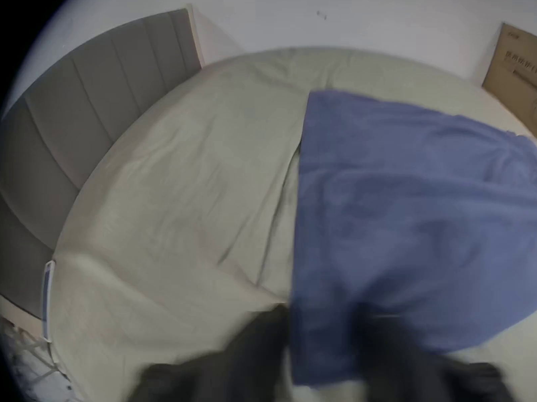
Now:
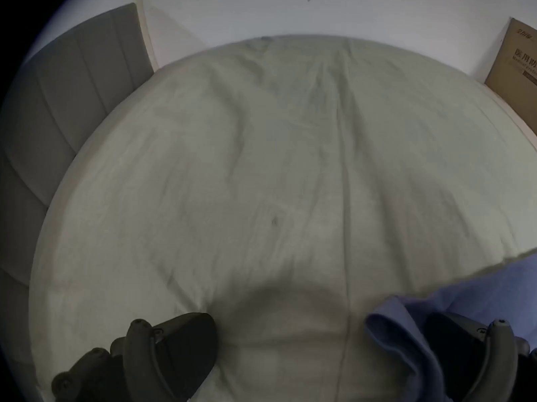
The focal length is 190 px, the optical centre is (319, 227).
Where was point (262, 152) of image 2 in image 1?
[279, 102]
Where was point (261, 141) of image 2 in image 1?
[279, 100]
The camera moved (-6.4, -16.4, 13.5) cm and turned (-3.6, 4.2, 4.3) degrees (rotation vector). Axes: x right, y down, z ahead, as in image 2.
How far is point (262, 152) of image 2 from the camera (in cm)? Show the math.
Same point in image 1: (279, 102)
Lens distortion: too large to triangulate
Depth ≈ 10.4 cm
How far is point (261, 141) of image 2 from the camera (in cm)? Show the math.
Same point in image 1: (279, 100)
Lens distortion: too large to triangulate
Depth ≈ 10.9 cm
